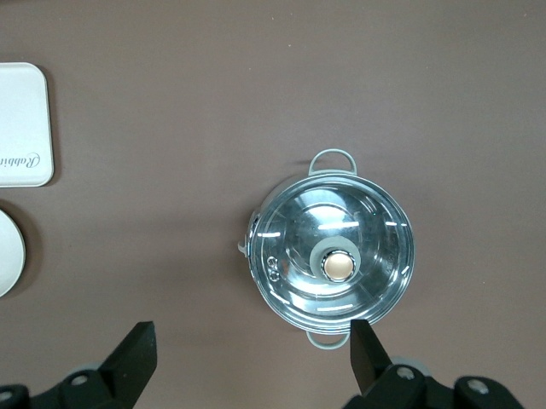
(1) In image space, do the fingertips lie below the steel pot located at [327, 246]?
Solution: Yes.
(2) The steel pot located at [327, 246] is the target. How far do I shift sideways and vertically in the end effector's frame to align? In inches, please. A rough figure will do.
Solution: Move 3 inches to the right and 1 inch down.
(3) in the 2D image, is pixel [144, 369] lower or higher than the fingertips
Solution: In the 2D image, pixel [144, 369] appears lower than the fingertips.
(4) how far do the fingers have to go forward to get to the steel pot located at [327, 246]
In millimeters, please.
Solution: Roughly 283 millimeters.
